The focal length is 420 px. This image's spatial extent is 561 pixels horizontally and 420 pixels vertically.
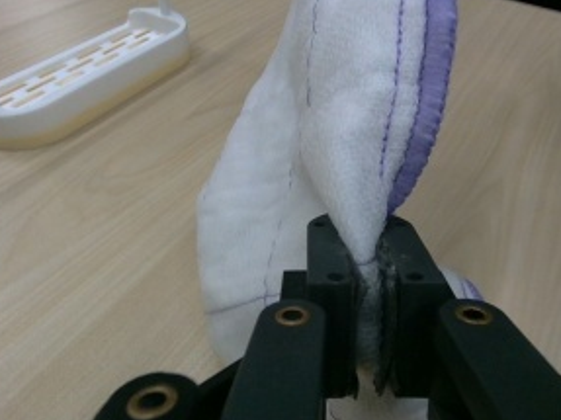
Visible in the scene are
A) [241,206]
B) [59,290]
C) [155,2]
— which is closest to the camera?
[241,206]

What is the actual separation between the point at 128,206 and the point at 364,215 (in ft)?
0.579

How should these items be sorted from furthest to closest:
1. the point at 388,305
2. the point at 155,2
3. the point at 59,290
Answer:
the point at 155,2 → the point at 59,290 → the point at 388,305

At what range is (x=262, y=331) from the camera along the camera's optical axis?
0.067 m

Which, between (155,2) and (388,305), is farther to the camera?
(155,2)

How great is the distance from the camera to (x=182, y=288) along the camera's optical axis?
0.200 m

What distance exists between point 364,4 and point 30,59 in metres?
0.340

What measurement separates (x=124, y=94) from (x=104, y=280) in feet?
0.499

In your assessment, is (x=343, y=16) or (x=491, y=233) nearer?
(x=343, y=16)

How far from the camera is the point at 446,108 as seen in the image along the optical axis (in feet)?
0.992

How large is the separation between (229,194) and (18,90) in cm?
21.5

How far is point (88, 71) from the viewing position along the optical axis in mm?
314

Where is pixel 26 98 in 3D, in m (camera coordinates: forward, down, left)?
(0.290, -0.072, 0.163)

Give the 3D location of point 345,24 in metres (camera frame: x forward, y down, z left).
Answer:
(0.096, -0.042, -0.015)

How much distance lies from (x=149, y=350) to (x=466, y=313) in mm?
146

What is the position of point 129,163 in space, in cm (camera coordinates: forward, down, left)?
(26.2, -2.8, 8.9)

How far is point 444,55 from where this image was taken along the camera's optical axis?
0.090 meters

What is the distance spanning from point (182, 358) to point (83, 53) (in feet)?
0.845

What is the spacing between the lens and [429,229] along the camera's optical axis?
0.223 m

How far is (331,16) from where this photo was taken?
9.8 centimetres

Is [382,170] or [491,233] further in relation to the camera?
[491,233]

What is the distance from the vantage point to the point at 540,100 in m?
0.309

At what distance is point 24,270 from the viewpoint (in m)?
0.210
